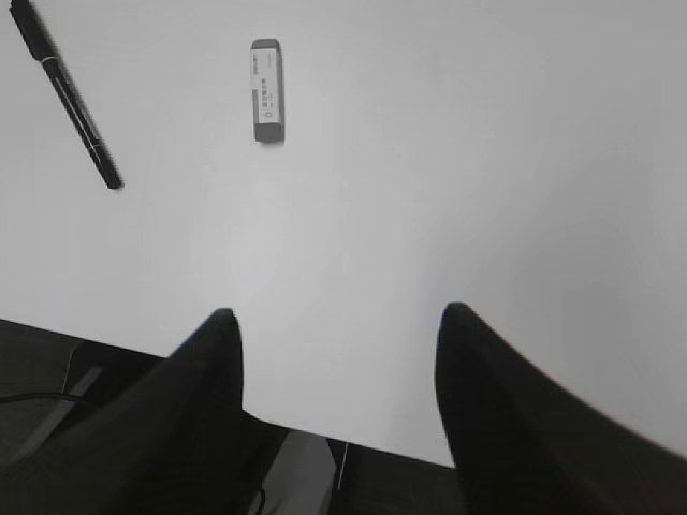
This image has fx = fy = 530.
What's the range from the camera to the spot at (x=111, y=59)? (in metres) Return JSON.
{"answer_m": 0.324}
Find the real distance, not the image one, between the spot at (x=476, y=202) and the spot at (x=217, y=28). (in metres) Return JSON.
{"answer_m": 0.186}
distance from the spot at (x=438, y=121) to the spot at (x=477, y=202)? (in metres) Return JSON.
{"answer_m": 0.052}
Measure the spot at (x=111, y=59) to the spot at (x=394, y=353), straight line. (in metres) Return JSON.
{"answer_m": 0.247}
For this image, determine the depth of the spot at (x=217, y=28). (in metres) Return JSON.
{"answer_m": 0.318}
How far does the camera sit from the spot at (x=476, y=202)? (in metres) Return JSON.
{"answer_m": 0.308}
